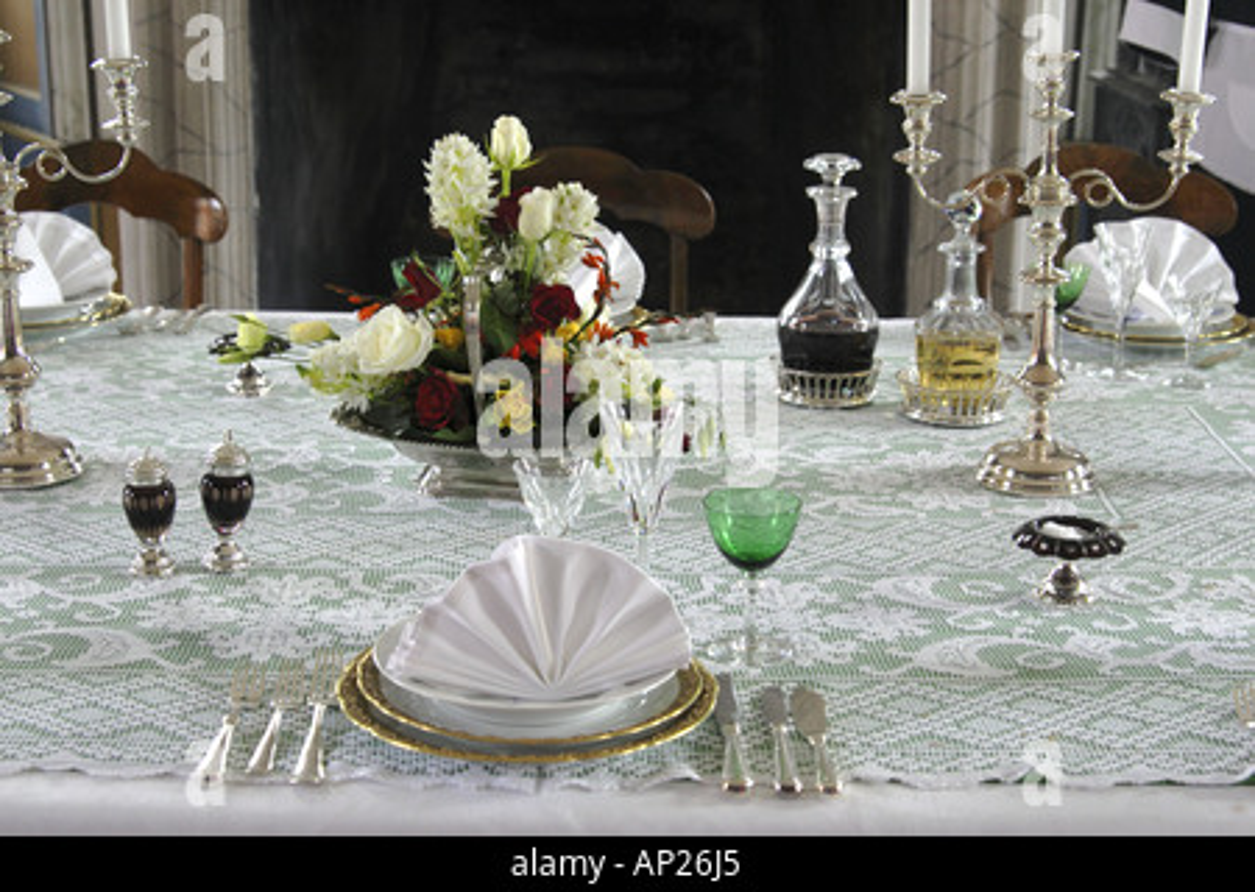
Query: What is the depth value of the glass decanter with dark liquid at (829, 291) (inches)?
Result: ~115.2 inches
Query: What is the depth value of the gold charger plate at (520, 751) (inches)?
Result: ~81.0 inches
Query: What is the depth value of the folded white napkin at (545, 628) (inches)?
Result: ~84.1 inches
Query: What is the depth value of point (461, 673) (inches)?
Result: ~82.6 inches
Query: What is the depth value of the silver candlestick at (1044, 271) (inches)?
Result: ~105.4 inches
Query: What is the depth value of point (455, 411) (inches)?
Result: ~100.9 inches
